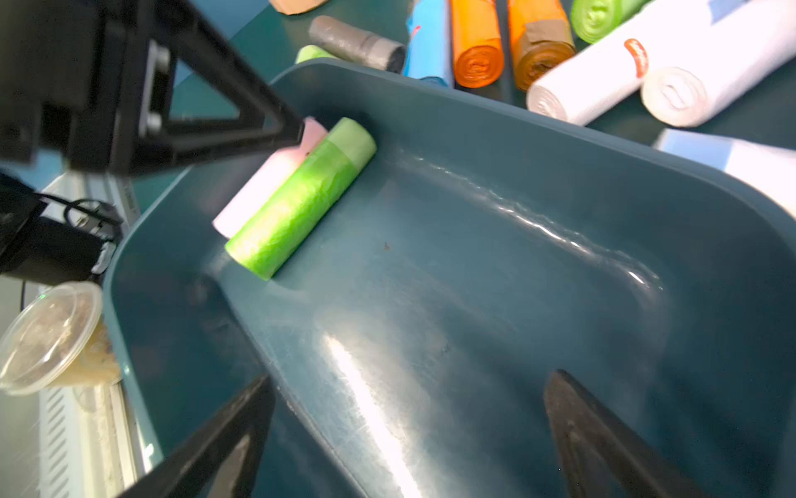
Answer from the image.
relative to the blue roll seen at (429, 66), is the green roll seen at (269, 237) down or up in the photo
down
Going by the picture alone, is the green roll seen at (269, 237) up or down from the orange roll seen at (543, 45)? One word.
down
in this photo, which way does the orange roll seen at (543, 45) have to slide to end up at the green roll seen at (269, 237): right or left?
left
The blue roll seen at (429, 66): move left or right to align with the gripper?
left
Would advancing the gripper 90 millimetres along its pointing direction leave the fingertips short of the point level with the blue roll seen at (429, 66)? Answer yes or no.
Yes
